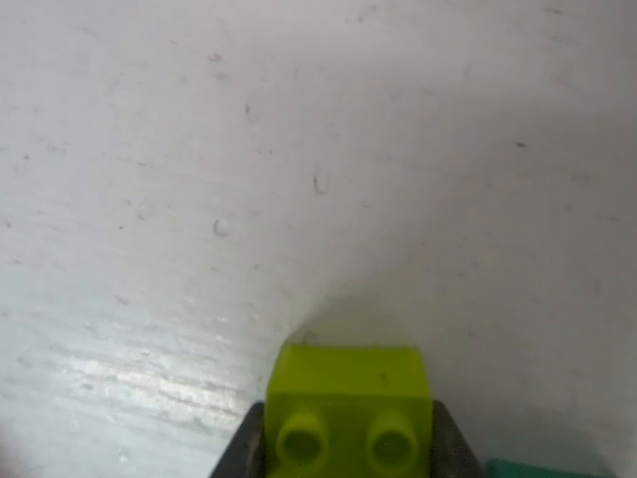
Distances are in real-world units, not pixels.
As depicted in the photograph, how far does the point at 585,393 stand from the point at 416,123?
0.071 m

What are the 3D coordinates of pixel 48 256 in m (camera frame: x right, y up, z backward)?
(-0.060, -0.003, -0.102)

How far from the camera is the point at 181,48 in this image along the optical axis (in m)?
0.089

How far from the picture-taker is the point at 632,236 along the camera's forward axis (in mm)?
91

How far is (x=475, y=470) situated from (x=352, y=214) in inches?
1.96

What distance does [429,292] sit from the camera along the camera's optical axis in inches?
3.87

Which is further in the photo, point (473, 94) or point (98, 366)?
point (98, 366)

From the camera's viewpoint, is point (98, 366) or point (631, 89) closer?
point (631, 89)

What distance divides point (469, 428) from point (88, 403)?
0.090m

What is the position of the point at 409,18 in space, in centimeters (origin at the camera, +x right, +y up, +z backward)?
(1.9, 4.4, -8.5)

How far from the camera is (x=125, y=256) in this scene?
0.330 ft

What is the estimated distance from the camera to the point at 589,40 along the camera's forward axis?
0.083 metres

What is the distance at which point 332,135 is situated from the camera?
0.300 ft

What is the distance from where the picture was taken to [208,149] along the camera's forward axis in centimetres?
9.4

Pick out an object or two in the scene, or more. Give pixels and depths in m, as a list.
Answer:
- lime brick (348, 454): 0.084 m

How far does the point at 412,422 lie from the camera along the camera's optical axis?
84mm

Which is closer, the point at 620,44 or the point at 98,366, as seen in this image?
the point at 620,44

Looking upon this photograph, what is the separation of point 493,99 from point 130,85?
3.08 inches
